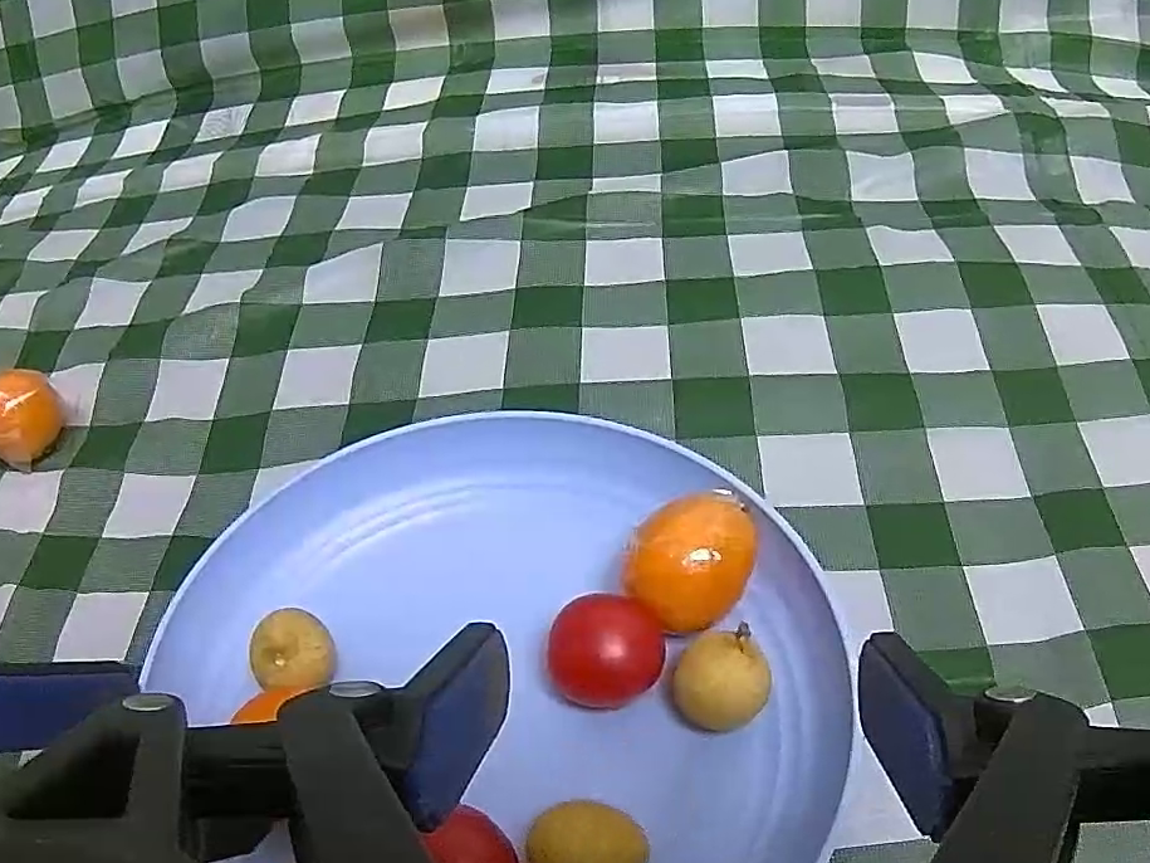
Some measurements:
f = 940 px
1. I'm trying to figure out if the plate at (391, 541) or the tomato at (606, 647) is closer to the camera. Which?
The tomato.
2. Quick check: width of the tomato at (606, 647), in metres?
~0.033 m.
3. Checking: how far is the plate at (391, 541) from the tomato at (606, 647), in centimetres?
~8.9 cm.
